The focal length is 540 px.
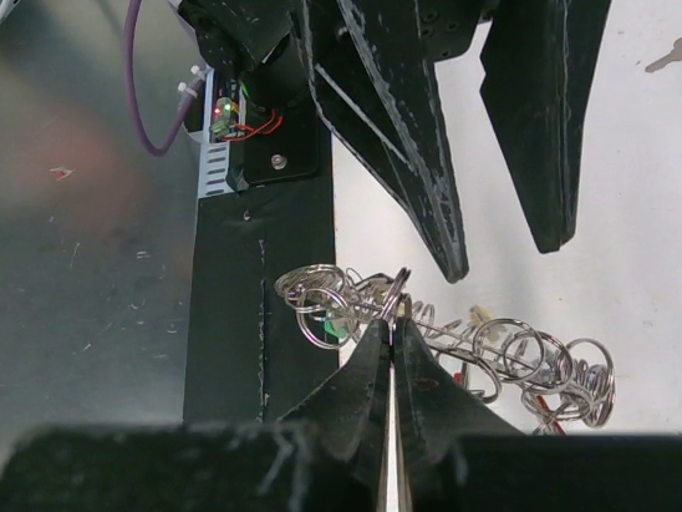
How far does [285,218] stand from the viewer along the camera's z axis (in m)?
0.471

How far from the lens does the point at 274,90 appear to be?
0.488 meters

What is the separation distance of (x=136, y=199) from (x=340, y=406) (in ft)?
1.578

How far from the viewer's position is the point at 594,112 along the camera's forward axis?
43.0cm

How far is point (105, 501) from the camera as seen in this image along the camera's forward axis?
3.2 cm

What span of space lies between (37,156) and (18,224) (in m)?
0.076

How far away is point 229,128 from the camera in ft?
1.714

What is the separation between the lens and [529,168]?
0.548 ft

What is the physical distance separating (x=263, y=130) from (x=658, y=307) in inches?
14.28

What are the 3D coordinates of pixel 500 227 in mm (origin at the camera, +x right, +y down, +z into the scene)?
(127, -23, 416)

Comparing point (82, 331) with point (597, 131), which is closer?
point (597, 131)

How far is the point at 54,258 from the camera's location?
52.3 cm

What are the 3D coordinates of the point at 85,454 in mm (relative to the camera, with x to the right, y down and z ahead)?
(-15, 12, 34)

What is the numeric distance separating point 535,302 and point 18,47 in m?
0.628

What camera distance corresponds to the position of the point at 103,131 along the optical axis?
56.6 centimetres

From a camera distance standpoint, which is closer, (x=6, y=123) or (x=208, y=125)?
(x=208, y=125)

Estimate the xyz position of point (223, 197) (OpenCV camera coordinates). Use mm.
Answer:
(-103, -52, 496)

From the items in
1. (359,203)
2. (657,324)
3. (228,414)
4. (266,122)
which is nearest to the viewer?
(657,324)

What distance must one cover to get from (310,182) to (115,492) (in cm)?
45.3

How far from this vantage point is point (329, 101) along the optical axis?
0.601ft

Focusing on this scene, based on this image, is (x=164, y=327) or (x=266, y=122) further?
(x=266, y=122)

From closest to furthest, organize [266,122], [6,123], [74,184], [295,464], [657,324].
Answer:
[295,464] < [657,324] < [266,122] < [74,184] < [6,123]

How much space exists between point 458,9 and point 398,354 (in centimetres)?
11.9
